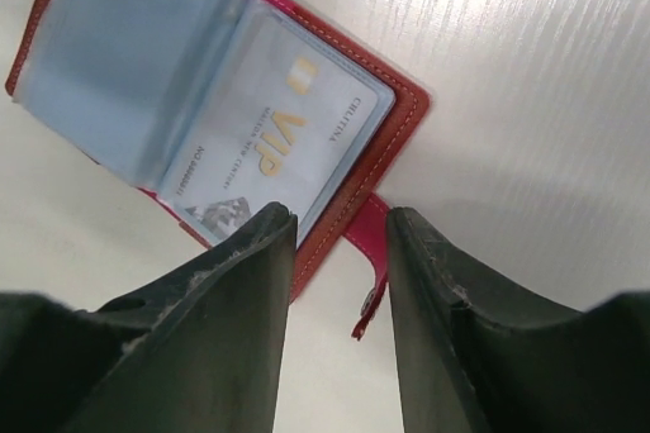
To make space for a caption beside the red wallet, away from the pale credit card at 288,118, should the image be padded on the left or right edge?
(A) right
(B) left
A
Would a robot that believes the pale credit card at 288,118 is further right than the red wallet in this view be mistaken?
(A) yes
(B) no
A
